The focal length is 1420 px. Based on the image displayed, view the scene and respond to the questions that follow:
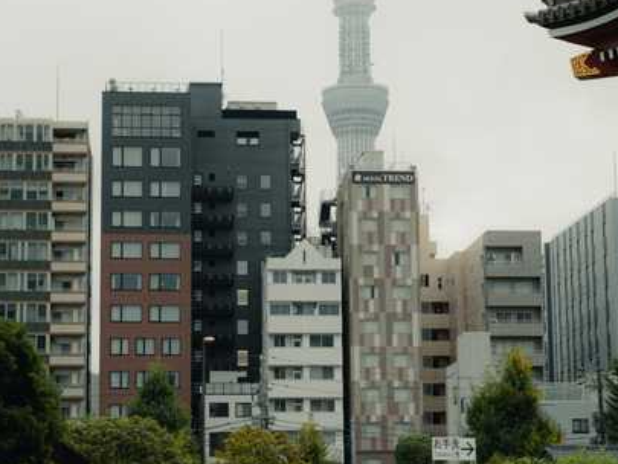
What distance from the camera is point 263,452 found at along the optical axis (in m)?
51.6

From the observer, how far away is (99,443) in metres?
49.2

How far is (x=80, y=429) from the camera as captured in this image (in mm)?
49989

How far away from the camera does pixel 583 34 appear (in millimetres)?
13422

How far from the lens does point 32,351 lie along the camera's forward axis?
21799 mm

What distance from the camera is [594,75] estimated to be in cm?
1406

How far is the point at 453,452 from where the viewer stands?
71.1 m

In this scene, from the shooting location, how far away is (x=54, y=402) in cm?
2224
